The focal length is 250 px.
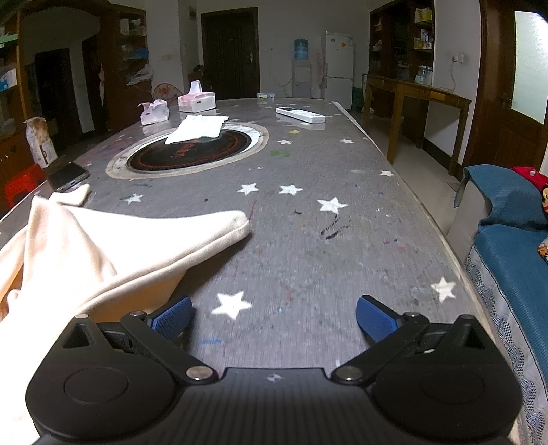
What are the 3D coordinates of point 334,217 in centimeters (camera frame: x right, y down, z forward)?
(5.7, -1.8, 23.5)

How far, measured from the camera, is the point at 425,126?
2.331 m

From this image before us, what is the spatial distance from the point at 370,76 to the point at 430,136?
955 mm

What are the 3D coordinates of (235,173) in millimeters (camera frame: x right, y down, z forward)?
(-49, -82, 317)

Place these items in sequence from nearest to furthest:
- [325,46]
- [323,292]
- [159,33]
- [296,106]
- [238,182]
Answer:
[323,292]
[238,182]
[296,106]
[159,33]
[325,46]

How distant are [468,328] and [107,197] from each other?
37.5cm

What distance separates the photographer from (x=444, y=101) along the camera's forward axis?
1535 millimetres

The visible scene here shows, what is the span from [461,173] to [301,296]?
7.985 ft

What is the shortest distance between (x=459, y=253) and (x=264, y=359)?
1.104m

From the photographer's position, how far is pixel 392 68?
10.445 feet

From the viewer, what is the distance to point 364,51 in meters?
3.478

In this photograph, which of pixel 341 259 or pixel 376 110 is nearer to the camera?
pixel 341 259

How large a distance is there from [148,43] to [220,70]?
1481 millimetres

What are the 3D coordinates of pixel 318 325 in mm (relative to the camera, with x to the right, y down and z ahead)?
(27, 53, 147)

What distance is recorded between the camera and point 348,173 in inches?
12.36

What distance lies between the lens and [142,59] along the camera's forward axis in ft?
9.595

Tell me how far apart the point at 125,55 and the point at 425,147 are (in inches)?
165.76

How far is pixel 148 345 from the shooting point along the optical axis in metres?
0.066

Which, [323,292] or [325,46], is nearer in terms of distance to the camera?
[323,292]

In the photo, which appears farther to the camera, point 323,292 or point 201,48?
point 201,48

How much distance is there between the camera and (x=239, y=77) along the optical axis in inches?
157.95

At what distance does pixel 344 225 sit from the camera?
0.226 m

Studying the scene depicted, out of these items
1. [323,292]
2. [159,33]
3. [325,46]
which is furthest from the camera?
[325,46]
